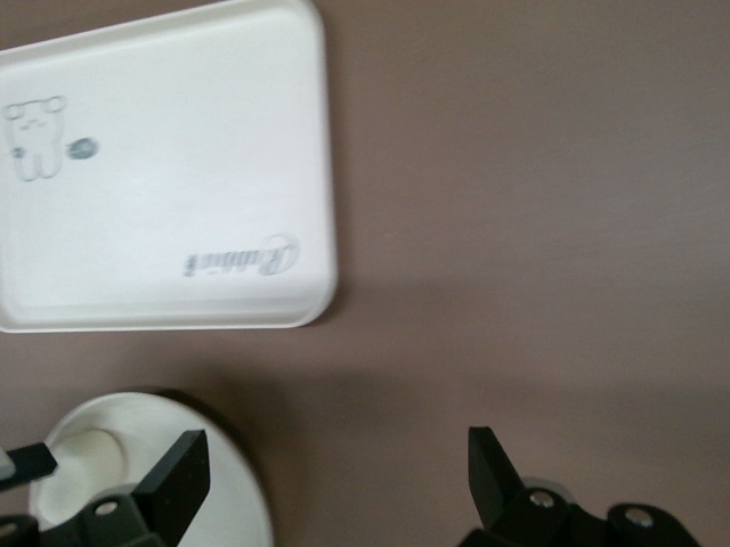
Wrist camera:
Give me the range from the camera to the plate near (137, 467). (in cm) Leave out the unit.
32.6
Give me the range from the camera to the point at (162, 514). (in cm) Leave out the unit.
11.6
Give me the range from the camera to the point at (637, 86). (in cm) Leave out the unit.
24.3
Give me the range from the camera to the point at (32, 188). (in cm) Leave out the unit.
34.3
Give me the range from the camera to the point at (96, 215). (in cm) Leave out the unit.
32.9
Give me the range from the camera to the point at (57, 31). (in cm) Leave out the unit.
33.7
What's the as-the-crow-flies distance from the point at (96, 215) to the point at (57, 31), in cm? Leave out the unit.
14.8
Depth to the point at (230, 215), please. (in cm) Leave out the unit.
30.2
